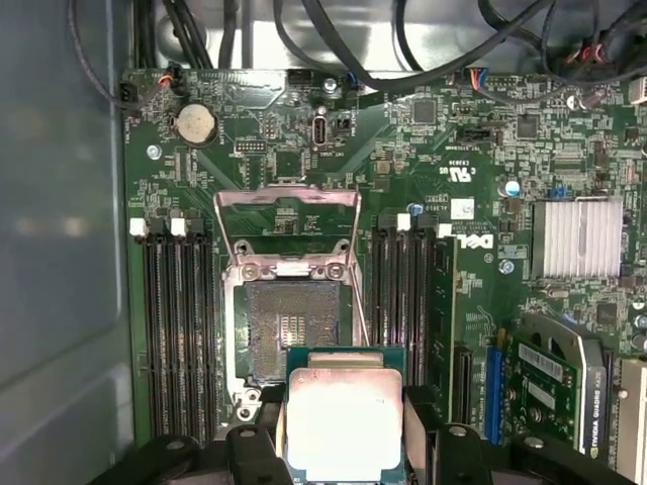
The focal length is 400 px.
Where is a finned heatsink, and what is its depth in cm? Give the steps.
Location: (578, 232)
Edges: (534, 237), (621, 237)
Span in the image = 621 - 534 = 87 px
True span: about 4.8 cm
Distance = focal length * true span / span in the image = 400 * 4.8 / 87 = 22.1 cm
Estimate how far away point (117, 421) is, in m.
0.223
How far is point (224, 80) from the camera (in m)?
0.216
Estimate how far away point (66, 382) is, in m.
0.170
